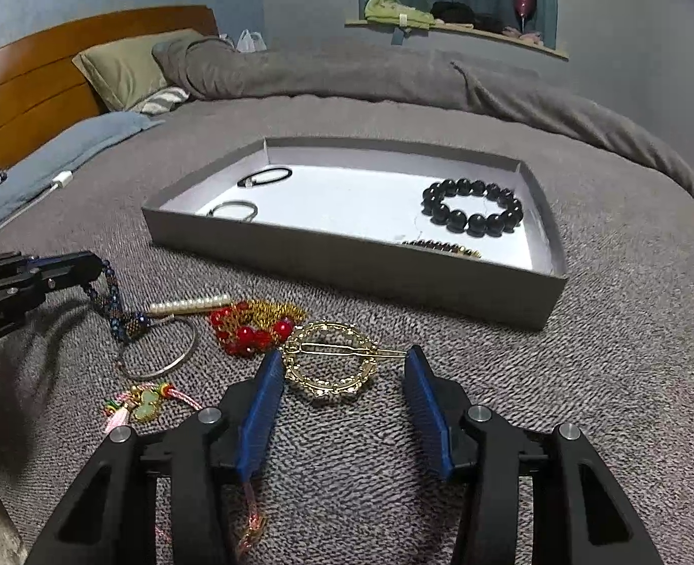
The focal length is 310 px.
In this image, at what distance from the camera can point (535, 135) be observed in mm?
488

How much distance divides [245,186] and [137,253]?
0.438 ft

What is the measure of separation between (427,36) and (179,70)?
1.688 meters

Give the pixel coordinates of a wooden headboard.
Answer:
(16, 94)

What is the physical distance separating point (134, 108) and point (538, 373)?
1264 mm

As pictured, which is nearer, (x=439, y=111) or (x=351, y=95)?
(x=439, y=111)

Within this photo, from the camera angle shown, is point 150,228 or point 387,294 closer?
point 387,294

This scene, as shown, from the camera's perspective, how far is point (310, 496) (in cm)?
9.0

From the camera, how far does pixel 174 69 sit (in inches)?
32.66

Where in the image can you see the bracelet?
(115, 305)

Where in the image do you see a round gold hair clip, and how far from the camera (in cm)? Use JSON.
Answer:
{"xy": [330, 371], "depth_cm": 12.9}

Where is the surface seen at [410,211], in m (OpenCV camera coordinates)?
(0.051, -0.057, 0.243)

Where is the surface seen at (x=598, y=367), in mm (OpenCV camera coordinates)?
(127, 43, 116)

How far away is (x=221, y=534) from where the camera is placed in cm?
4.0

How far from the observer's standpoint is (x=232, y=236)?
0.180 meters

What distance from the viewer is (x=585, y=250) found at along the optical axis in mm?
198

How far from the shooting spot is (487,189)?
9.99 inches

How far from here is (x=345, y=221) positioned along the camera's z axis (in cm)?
23.7

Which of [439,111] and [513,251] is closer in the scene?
[513,251]

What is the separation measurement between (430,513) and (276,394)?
0.070 metres
